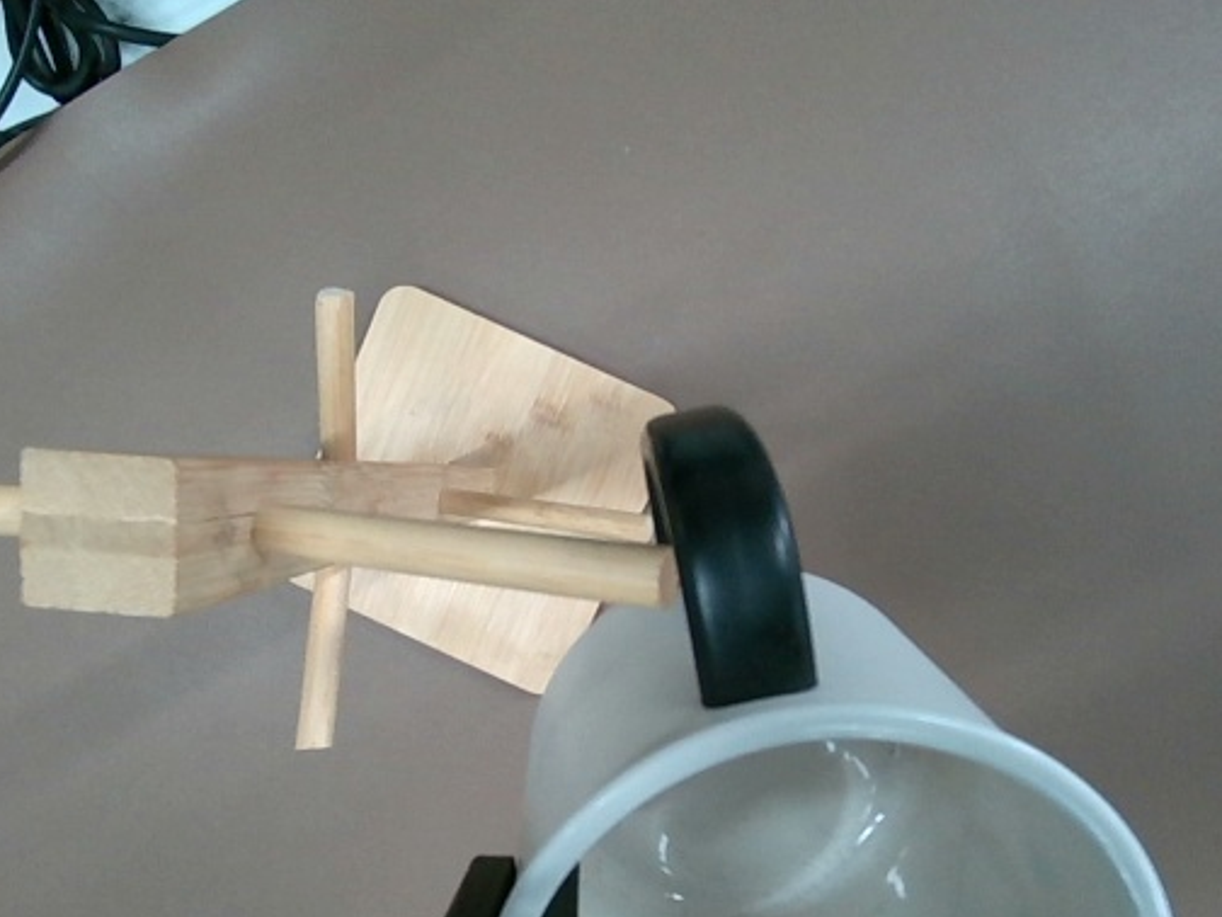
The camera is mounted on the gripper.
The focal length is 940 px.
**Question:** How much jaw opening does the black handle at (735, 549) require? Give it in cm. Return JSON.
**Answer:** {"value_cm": 1.7}

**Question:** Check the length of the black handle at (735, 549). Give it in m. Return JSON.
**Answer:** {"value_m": 0.043}

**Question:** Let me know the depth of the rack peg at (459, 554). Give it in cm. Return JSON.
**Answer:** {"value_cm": 15.6}

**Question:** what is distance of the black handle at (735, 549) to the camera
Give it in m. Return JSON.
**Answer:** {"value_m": 0.129}

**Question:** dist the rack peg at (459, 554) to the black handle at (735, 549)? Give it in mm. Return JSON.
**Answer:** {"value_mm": 49}

